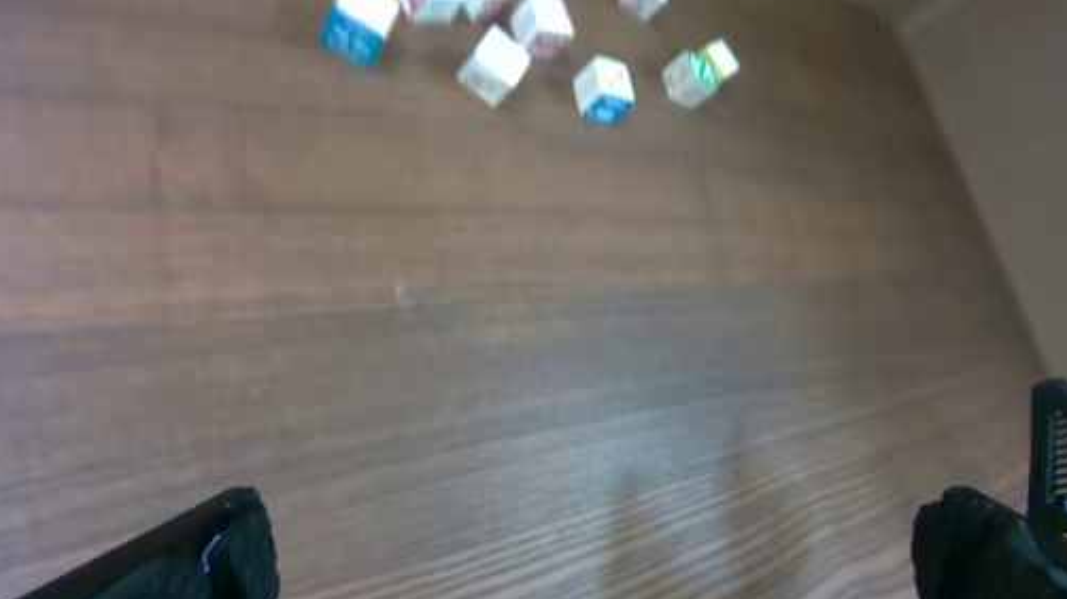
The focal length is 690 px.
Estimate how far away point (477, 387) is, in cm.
36.7
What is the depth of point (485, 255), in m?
0.401
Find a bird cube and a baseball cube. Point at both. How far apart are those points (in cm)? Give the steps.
Bird cube: pixel (364, 11), depth: about 37.7 cm
Baseball cube: pixel (606, 96), depth: about 48.6 cm
Gap in the image plane: about 13.4 cm
Depth gap = 48.6 - 37.7 = 10.9 cm
Distance = sqrt(gap in the image plane^2 + depth gap^2) = sqrt(13.4^2 + 10.9^2) = 17.3 cm
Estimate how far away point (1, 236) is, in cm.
26.5
